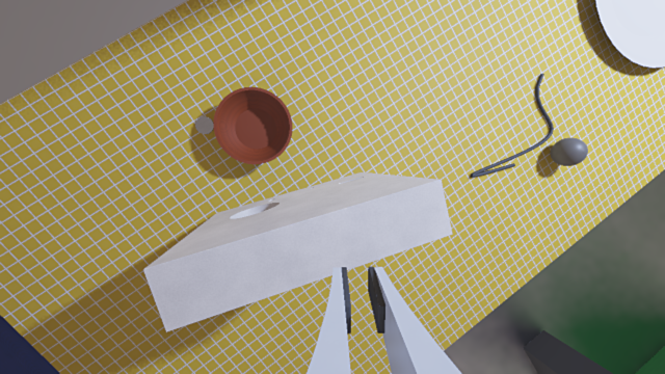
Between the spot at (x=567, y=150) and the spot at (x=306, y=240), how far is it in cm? 39.7 cm
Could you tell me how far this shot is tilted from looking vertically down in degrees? 12°
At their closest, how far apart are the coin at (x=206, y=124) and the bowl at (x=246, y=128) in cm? 1.6 cm
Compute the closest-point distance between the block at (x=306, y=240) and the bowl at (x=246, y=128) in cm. 4.1 cm
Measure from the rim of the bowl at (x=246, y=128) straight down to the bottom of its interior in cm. 2.3 cm
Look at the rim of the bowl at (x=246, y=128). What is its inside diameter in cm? 7.5 cm
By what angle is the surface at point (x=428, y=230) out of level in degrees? 0°
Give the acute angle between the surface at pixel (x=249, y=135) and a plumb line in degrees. 90°
